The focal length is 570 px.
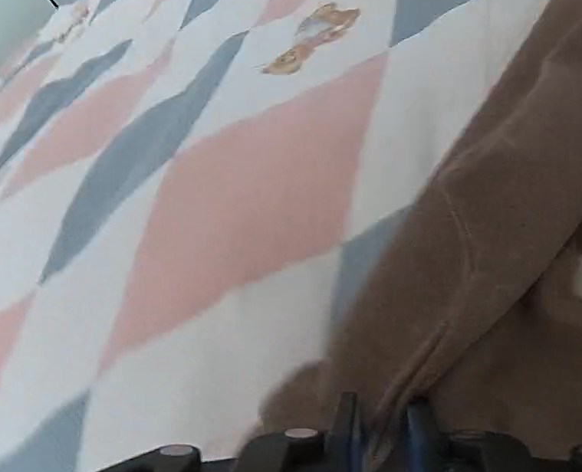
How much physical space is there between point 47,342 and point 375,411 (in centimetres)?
22.5

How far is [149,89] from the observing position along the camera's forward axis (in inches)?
17.85

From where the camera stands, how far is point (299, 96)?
0.32 metres

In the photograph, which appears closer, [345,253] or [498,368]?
[498,368]

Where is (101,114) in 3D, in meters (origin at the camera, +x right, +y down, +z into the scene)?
(-0.168, -0.106, 0.475)

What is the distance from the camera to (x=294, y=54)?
35.2cm

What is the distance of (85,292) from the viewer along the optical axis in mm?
310

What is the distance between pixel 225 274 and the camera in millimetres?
253

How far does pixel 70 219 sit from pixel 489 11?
30.0 cm

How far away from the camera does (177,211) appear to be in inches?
11.87

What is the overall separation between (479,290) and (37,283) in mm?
305

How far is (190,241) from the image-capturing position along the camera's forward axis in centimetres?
28.0

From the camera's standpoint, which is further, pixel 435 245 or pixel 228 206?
pixel 228 206

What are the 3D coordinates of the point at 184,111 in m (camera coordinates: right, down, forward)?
(-0.074, -0.085, 0.380)

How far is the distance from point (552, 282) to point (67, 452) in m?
0.23

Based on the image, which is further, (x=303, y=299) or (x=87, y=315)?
(x=87, y=315)

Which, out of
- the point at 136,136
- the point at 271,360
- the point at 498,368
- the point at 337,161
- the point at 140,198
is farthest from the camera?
the point at 136,136

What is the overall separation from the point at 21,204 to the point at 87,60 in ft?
0.81

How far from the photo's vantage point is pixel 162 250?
28.7 cm

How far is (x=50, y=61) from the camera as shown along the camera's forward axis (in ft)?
2.26

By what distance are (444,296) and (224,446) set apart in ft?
0.34

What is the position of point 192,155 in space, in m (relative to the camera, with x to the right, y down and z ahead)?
(-0.059, -0.048, 0.332)

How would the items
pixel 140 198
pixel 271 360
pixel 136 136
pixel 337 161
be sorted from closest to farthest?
pixel 271 360
pixel 337 161
pixel 140 198
pixel 136 136
